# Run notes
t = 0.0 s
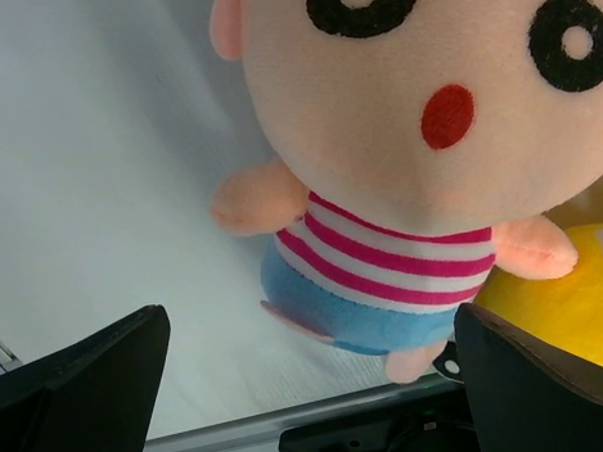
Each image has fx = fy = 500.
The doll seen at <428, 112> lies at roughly 0.113 m from the camera.
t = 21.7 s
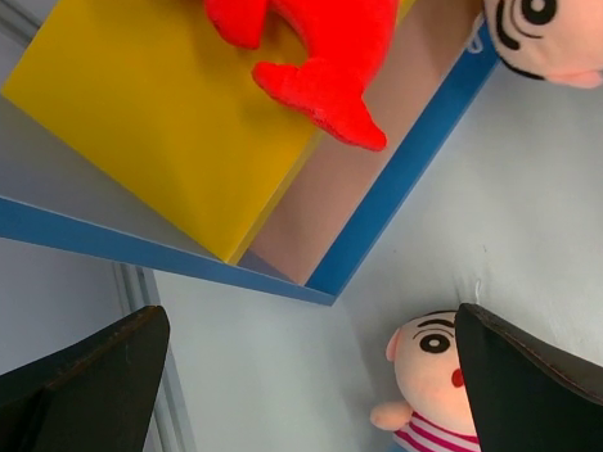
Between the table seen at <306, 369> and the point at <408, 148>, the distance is 0.251 m.
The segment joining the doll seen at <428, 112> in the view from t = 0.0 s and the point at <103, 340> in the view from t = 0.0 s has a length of 0.089 m.
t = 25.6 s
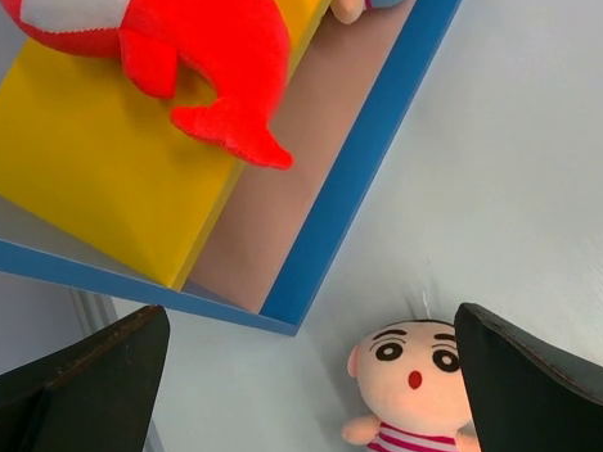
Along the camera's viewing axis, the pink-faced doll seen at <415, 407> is 0.402 m out.
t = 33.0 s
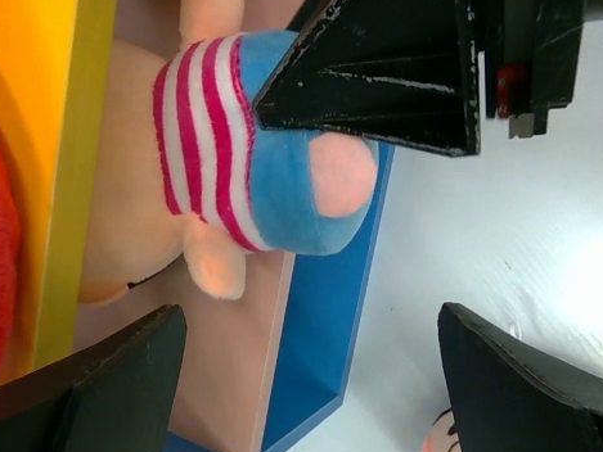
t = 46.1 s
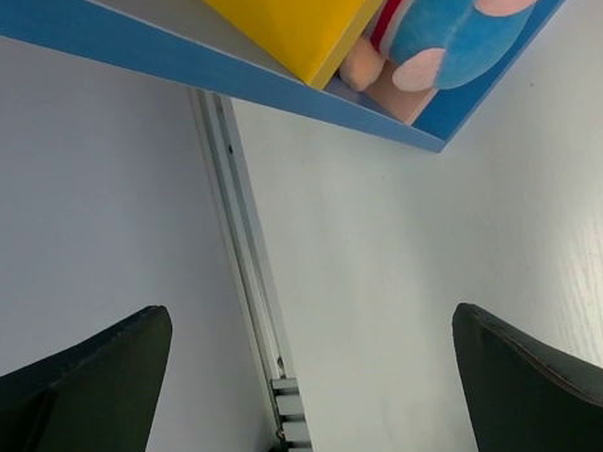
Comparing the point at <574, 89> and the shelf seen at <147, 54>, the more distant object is the point at <574, 89>.
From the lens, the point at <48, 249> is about 0.395 m away.
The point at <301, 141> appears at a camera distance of 0.488 m.
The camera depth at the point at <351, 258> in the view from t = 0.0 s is 0.165 m.
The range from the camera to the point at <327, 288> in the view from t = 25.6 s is 0.543 m.
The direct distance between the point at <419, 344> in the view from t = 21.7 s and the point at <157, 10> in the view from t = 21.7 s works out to 0.306 m.
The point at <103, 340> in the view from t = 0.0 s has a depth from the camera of 0.111 m.
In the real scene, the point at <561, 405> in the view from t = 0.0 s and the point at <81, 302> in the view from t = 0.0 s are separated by 0.264 m, point to point.
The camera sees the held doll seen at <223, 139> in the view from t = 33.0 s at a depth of 0.185 m.
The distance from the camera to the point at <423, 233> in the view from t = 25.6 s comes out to 0.530 m.
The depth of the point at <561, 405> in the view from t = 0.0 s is 0.083 m.
